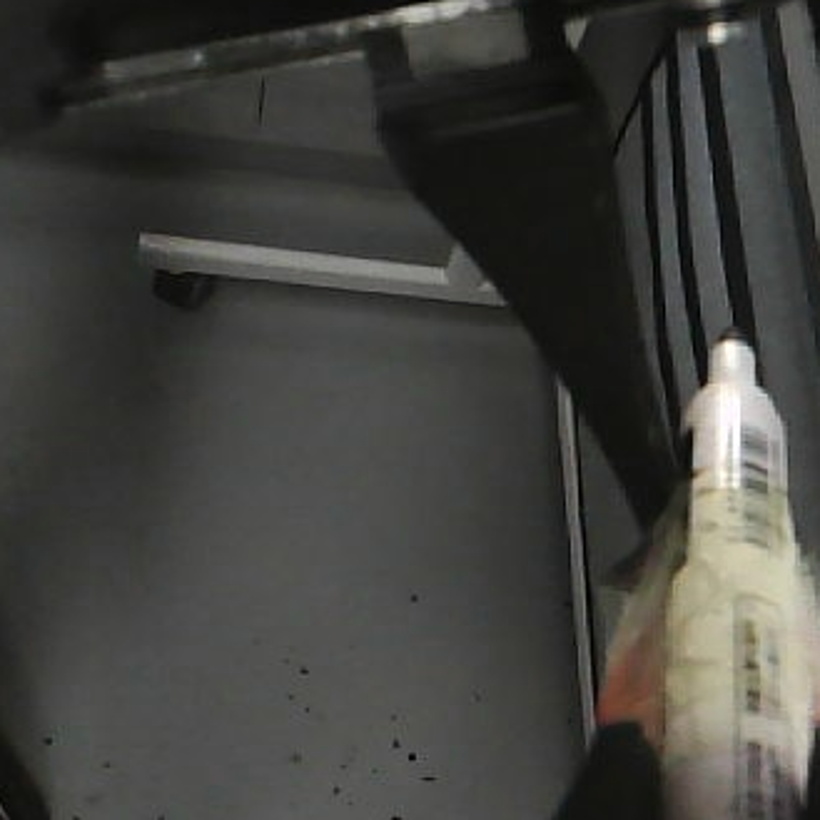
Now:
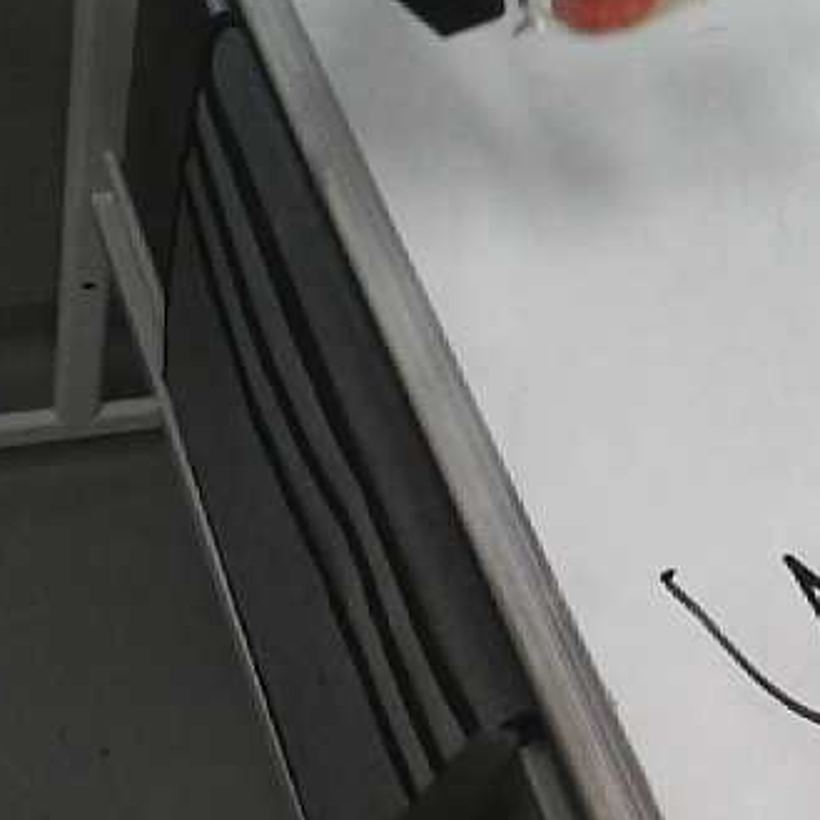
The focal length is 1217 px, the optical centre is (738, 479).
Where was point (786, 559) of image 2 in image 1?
out of view
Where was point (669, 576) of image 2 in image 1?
out of view
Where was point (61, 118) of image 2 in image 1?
hidden
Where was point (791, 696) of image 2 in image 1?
out of view
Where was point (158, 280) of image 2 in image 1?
hidden
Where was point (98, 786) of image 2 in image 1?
[401, 627]
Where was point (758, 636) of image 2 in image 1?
out of view
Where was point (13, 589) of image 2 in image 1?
[370, 427]
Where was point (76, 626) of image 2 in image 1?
[414, 475]
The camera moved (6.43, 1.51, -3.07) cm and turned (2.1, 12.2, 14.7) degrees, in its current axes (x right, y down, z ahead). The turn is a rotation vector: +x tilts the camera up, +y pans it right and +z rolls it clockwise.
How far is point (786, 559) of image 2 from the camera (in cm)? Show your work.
Match in image 1: out of view, so can't triangulate
Depth by eye ≈ 33.1 cm
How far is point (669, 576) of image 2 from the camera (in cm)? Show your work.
Match in image 1: out of view, so can't triangulate
Depth by eye ≈ 34.6 cm
